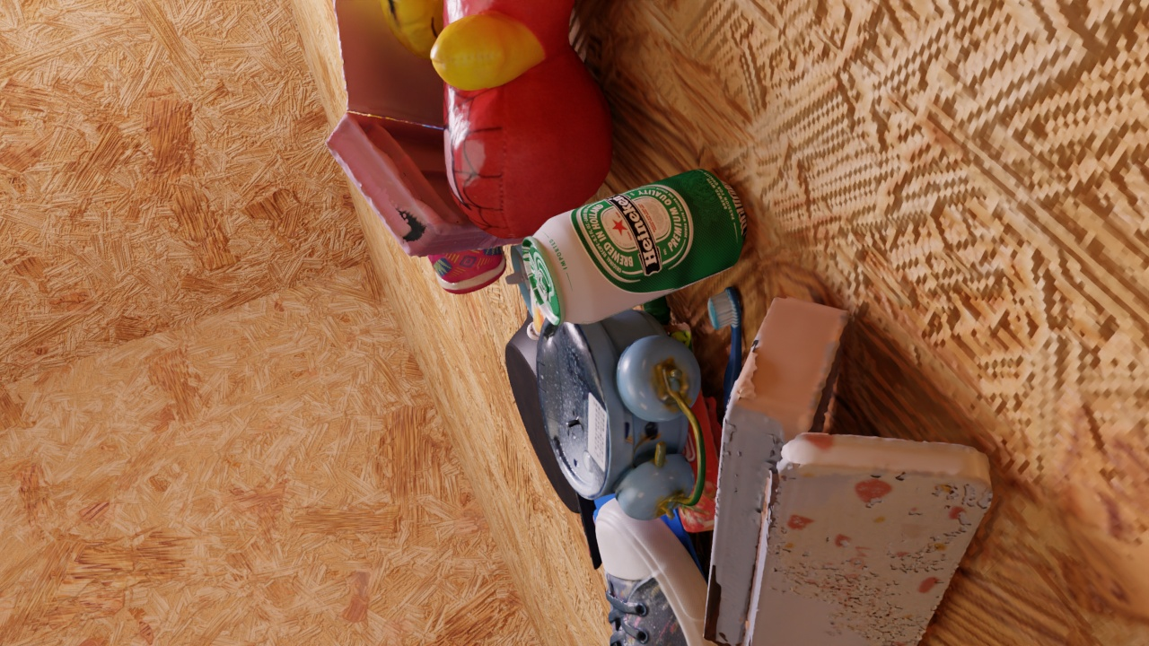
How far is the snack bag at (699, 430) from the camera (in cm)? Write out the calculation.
Endpoints: (663, 297), (693, 533)
Actual size ≈ 14.8 cm
Size in pixels = √((693 − 663)² + (533 − 297)²) = 238 px
Focal length ≈ 820 px
Depth = focal length × actual size ÷ size in pixels = 820 × 14.8 ÷ 238 = 51.0 cm
